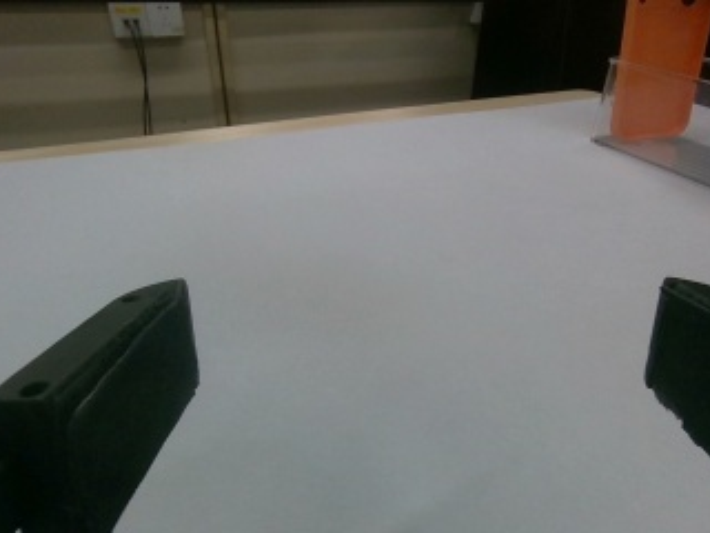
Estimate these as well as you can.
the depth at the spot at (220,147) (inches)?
15.7 inches
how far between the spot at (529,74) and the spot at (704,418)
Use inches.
60.7 inches
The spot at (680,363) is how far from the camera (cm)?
8.2 centimeters
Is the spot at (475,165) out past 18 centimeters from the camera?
yes
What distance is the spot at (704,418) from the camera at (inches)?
3.1 inches
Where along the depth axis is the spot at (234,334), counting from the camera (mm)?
220 millimeters
